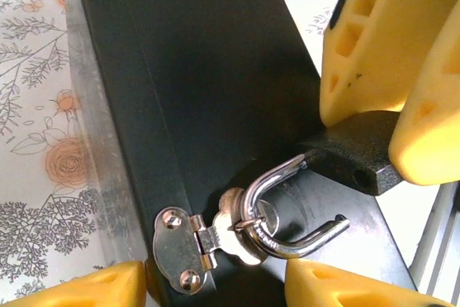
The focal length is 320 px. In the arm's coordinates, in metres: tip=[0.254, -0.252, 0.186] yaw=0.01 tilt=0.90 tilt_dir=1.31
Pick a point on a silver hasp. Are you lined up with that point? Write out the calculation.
Silver hasp: pixel (179, 250)
Going straight down, the gripper lands at: (216, 274)
Gap right in the picture ≈ -0.013 m
Gap up in the picture ≈ 0.005 m
Picture right, in the arm's axes = (cos(yaw), sin(yaw)) = (cos(0.01), sin(0.01)) = (1.000, 0.010)
Picture up, in the arm's axes = (-sin(yaw), cos(yaw)) = (-0.010, 1.000)
Move = gap right * picture right + gap up * picture up = -0.013 * (1.000, 0.010) + 0.005 * (-0.010, 1.000) = (-0.013, 0.005) m
Goal = tip + move = (0.254, -0.252) + (-0.013, 0.005) = (0.241, -0.247) m
Distance to move = sqrt((-0.013)^2 + 0.005^2) = 0.014 m
Lined up (within 0.02 m)? 0.014 < 0.02, so yes
